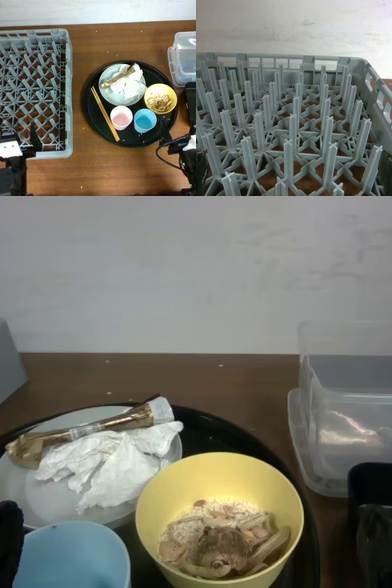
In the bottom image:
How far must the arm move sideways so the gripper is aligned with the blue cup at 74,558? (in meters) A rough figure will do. 0.07 meters to the left.
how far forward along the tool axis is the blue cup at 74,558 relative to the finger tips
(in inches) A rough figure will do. 3 inches more.
